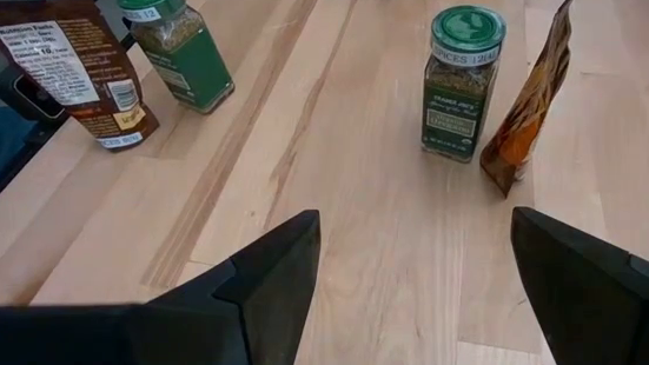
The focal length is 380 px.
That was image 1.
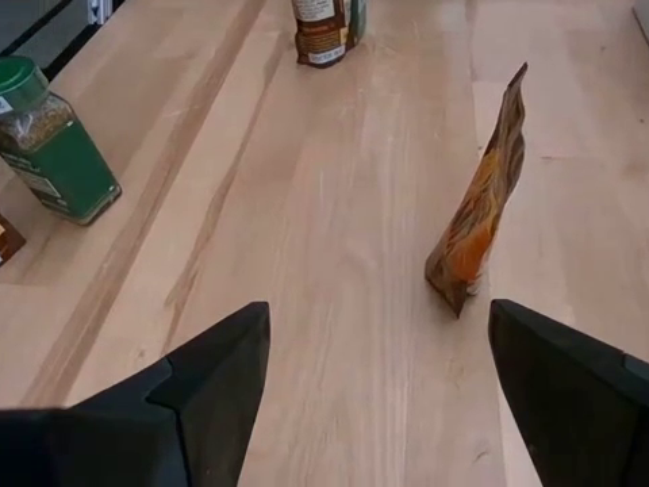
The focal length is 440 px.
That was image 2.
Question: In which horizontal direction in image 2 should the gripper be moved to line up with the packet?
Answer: right

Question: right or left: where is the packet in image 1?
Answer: left

